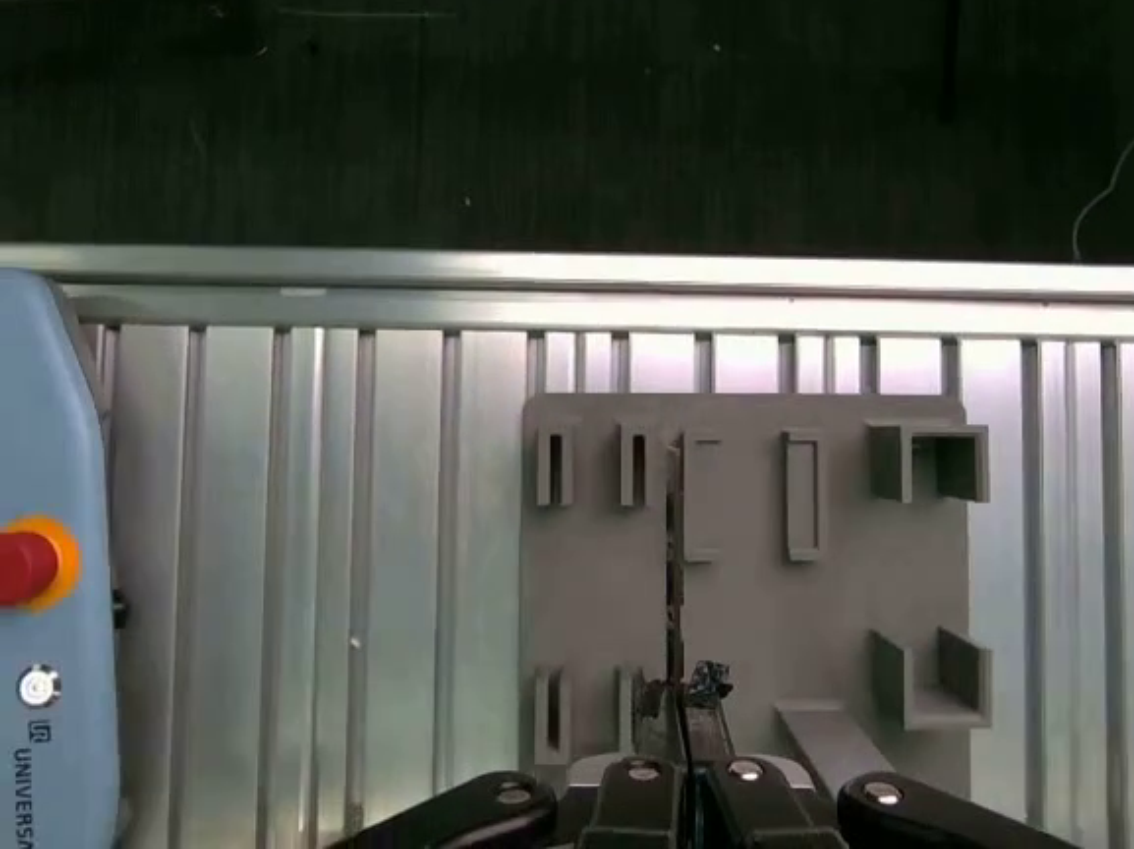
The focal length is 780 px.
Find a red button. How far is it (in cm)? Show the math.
Pixel: (32, 565)
Edge pixels: (29, 533), (29, 602)
Size in the image = 602 - 533 = 69 px
Real size ≈ 2.7 cm
Depth = focal length · real size / size in the image = 780 · 2.7 / 69 = 30.5 cm
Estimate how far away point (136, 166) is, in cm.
117.1
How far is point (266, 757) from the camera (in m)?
0.35
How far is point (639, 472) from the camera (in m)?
0.35
